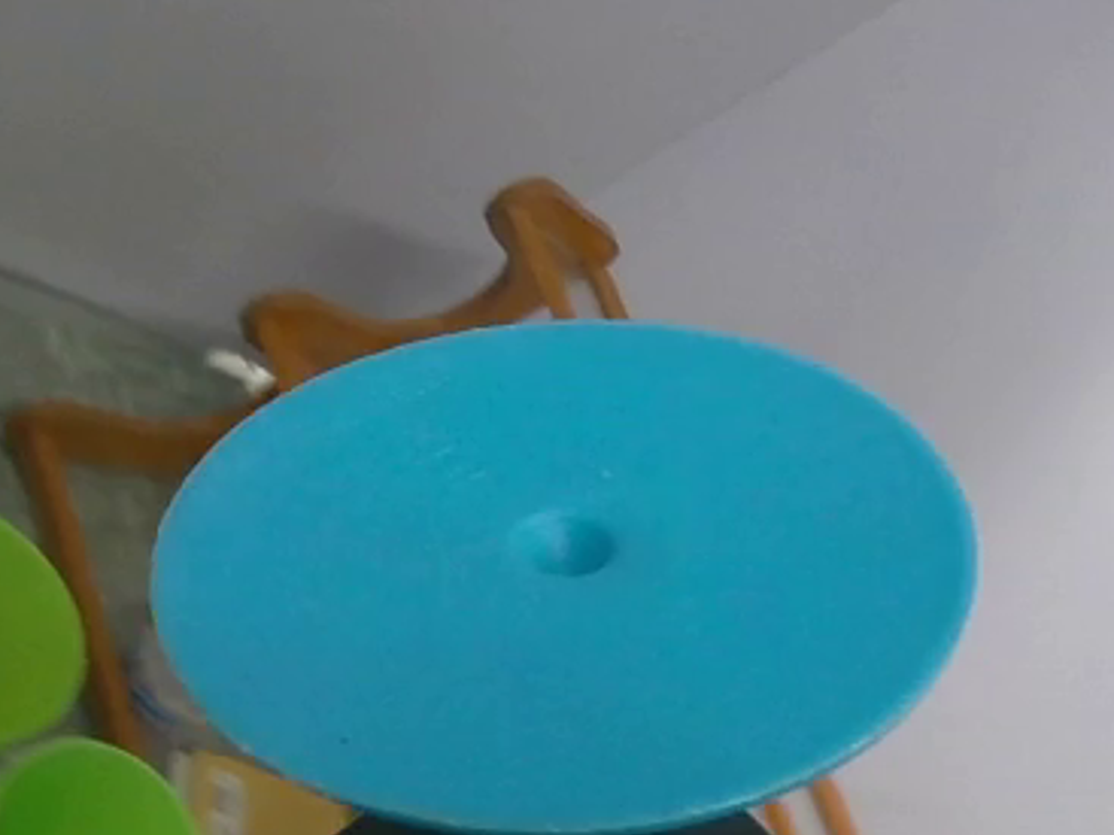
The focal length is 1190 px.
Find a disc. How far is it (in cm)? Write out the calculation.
Position in the image: (532, 578)
Edge pixels: (153, 579), (972, 579)
Size in the image = 972 - 153 = 819 px
Physical size ~ 7.0 cm
Depth = focal length * physical size / size in the image = 1190 * 7.0 / 819 = 10.2 cm
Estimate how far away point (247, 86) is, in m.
0.625
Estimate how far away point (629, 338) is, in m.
0.131
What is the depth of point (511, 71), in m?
0.682
